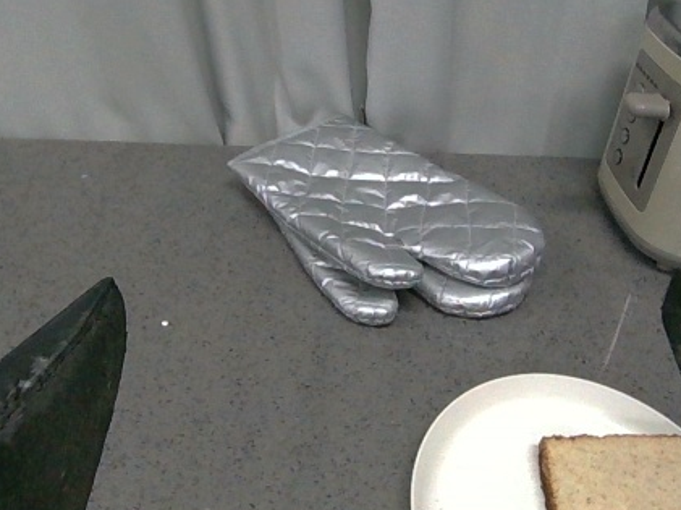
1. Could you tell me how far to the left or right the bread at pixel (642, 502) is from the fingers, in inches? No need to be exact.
7 in to the right.
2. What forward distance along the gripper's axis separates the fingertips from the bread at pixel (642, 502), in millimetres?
137 mm.
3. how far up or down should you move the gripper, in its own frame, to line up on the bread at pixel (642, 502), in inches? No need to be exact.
11 in down.
